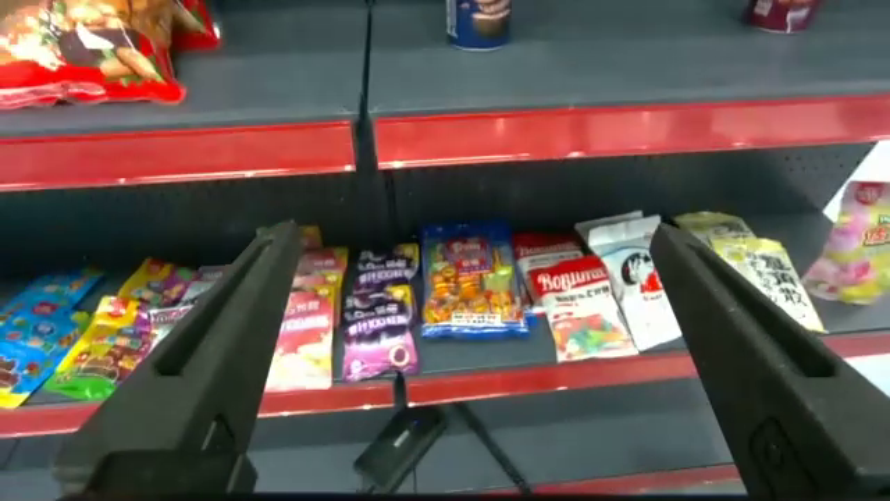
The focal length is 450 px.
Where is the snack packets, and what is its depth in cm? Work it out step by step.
Location: (473, 284)
Endpoints: (424, 281), (514, 278)
Size in the image = √((514 - 424)² + (281 - 278)²) = 90 px
Real size ≈ 14.5 cm
Distance = focal length · real size / size in the image = 450 · 14.5 / 90 = 72.5 cm
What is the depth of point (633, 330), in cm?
68.5
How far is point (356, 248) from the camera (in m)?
0.837
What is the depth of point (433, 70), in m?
0.422
